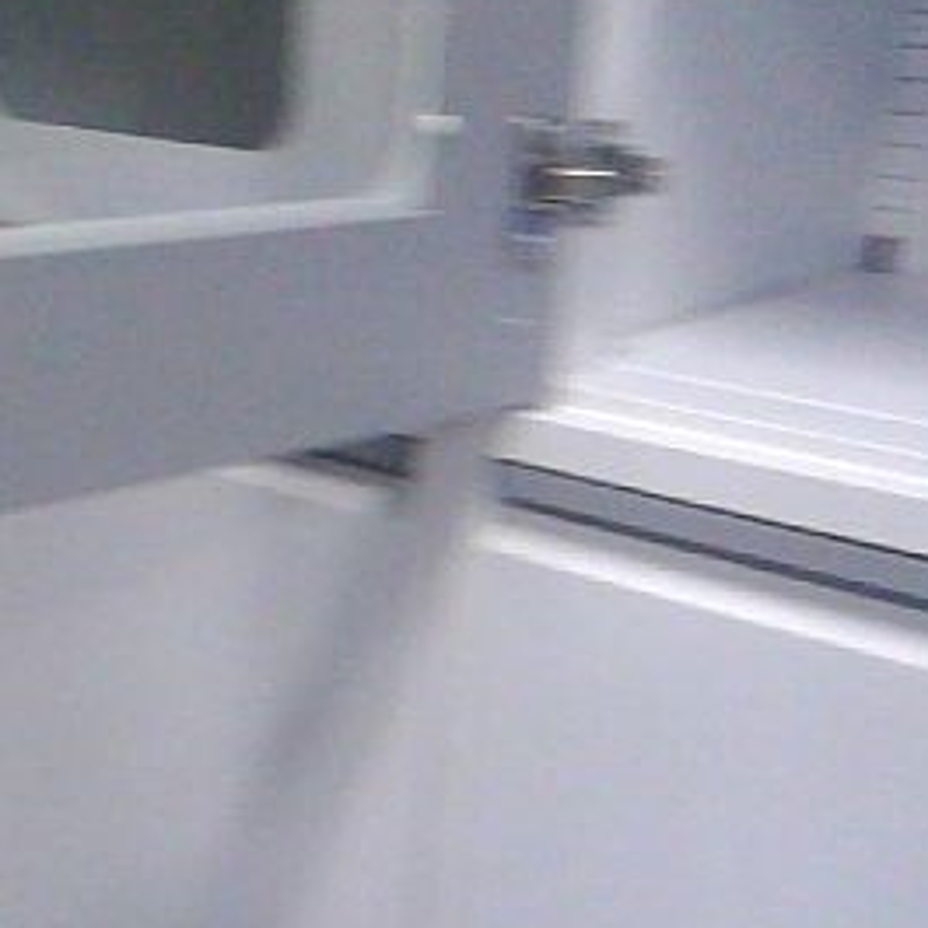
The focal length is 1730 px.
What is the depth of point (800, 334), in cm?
94.6
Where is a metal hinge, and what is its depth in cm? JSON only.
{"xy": [579, 169], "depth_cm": 80.9}
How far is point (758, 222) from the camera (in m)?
1.03
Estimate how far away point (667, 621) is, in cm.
80.0
